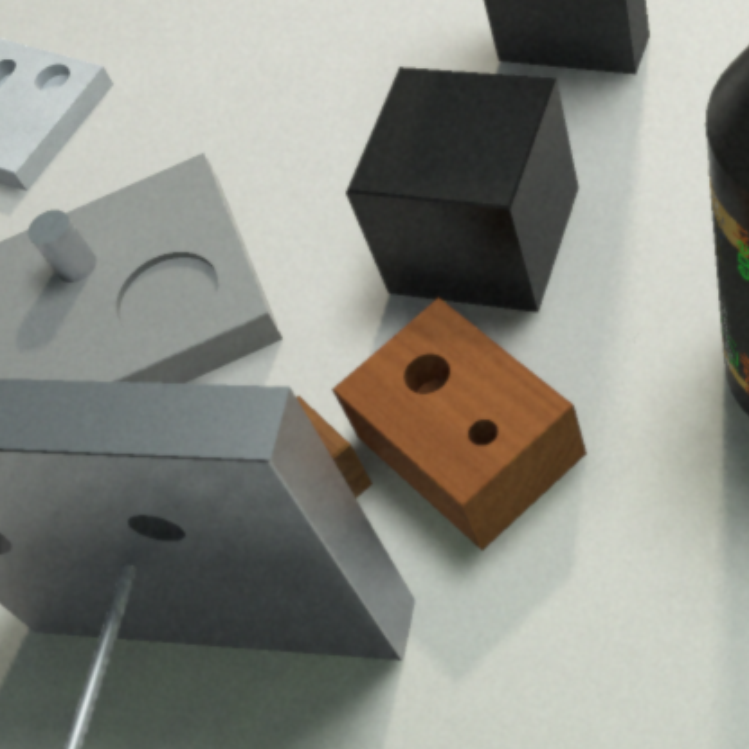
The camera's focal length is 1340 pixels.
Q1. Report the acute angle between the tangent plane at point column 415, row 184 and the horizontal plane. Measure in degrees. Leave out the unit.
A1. 0

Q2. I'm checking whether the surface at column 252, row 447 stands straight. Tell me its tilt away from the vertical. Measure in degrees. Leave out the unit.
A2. 90

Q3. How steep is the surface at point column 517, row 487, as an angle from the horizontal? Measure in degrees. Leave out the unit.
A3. 90

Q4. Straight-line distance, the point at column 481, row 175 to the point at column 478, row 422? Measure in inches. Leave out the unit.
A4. 3.2

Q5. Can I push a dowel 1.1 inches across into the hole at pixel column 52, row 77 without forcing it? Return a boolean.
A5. False

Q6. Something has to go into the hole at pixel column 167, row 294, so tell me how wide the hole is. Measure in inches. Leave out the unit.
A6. 1.5

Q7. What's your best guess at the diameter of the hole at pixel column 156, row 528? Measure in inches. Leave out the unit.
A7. 0.6

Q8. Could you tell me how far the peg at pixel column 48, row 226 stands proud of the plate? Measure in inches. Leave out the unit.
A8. 0.9

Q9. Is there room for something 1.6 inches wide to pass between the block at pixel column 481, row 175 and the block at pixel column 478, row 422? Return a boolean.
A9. False

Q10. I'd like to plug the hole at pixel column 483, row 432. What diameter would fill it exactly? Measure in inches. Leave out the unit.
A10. 0.4

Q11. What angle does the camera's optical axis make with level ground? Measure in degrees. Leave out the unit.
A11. 53

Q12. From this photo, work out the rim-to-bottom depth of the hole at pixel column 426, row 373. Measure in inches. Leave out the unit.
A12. 0.6

